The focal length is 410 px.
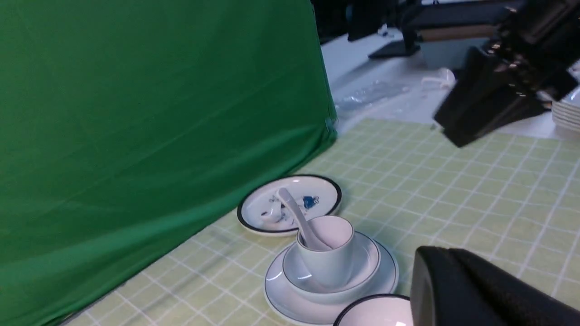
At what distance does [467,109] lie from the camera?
0.374m

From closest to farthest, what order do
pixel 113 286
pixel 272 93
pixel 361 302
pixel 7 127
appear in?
1. pixel 361 302
2. pixel 7 127
3. pixel 113 286
4. pixel 272 93

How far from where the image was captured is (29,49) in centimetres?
51.8

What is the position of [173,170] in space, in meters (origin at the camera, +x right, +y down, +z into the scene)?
(-0.200, 0.003, 0.696)

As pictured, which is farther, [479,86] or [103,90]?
[103,90]

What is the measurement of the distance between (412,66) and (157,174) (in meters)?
0.984

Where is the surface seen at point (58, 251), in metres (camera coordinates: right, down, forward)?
(-0.333, 0.120, 0.589)

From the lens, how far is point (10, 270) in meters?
0.549

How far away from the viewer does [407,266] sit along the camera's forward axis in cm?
56.0

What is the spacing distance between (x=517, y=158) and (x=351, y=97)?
0.559m

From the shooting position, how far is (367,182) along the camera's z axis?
776 millimetres

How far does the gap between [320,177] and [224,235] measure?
0.691ft

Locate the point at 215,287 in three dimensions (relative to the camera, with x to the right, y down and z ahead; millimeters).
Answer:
(-110, 174, 596)

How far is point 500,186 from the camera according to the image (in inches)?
26.91

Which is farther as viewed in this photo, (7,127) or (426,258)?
(7,127)

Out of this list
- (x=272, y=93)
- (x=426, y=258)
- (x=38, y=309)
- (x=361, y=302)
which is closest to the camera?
(x=426, y=258)

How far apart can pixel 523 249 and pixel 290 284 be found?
12.33 inches

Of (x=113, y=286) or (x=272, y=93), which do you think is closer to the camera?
(x=113, y=286)

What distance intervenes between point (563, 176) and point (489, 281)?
71.0 centimetres

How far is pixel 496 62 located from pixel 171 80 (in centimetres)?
48.6

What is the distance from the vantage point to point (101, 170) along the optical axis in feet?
2.013

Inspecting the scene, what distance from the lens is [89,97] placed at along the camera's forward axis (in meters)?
0.581

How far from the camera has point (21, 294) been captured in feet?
1.834
